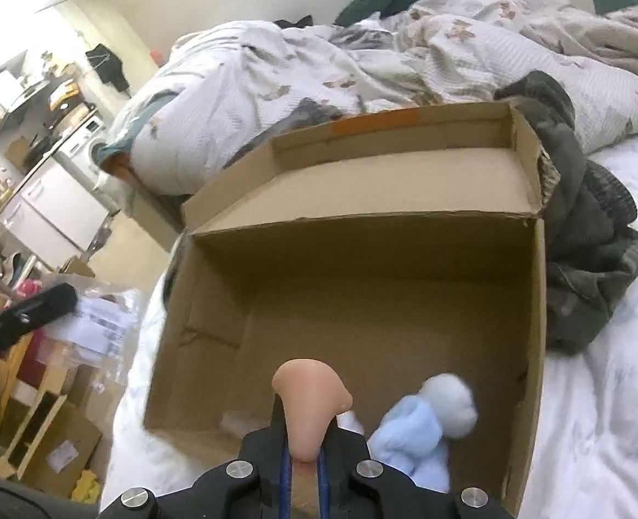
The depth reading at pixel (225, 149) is 20 inches.
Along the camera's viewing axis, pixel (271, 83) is 23 inches out.
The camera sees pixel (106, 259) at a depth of 80 inches.
